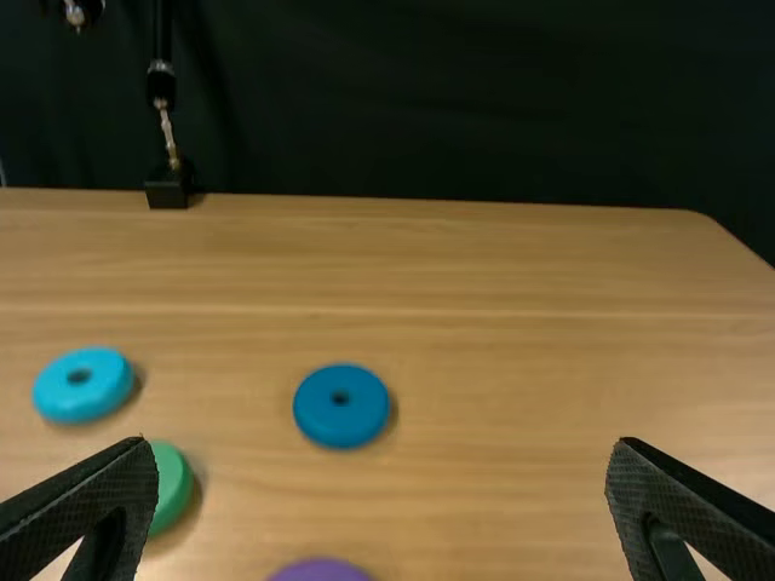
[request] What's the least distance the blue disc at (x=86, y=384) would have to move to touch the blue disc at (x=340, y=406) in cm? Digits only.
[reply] 12.0
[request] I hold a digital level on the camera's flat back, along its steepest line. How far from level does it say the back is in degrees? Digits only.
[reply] 53
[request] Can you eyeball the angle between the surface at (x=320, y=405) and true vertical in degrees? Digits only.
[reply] 89
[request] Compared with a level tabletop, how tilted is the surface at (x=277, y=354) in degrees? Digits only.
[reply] 0
